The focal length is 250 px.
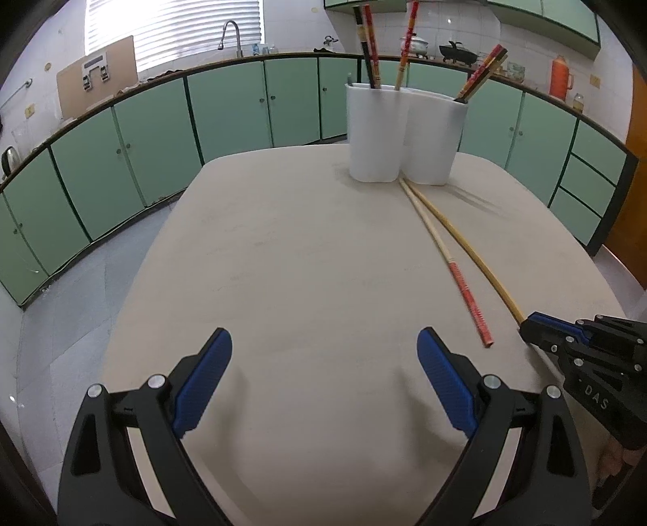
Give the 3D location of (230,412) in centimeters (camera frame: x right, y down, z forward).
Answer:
(-5.5, 8.6, 11.9)

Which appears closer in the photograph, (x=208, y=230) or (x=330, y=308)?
(x=330, y=308)

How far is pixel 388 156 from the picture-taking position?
27.7cm

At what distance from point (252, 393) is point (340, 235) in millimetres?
155

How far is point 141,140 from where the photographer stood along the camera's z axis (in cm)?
94.8

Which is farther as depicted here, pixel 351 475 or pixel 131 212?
pixel 131 212

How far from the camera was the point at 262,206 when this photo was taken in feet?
0.888

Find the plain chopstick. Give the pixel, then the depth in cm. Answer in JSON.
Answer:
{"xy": [465, 242], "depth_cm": 21.4}

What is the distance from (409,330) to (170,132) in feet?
4.926

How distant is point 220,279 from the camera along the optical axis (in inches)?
7.65

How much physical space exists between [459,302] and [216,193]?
0.308 m

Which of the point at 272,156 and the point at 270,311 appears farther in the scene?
the point at 272,156

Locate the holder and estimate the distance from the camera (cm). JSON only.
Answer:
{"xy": [400, 131], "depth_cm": 25.2}

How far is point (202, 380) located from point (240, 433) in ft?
0.189

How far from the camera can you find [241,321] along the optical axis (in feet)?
0.543

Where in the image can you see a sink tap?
(238, 42)

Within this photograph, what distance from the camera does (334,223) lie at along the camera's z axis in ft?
0.797

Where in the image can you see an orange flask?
(560, 78)

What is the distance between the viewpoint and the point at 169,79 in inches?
33.35

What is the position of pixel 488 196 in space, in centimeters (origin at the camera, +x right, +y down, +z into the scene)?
(23.5, -9.9, 29.1)

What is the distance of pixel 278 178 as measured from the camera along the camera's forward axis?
0.320 m
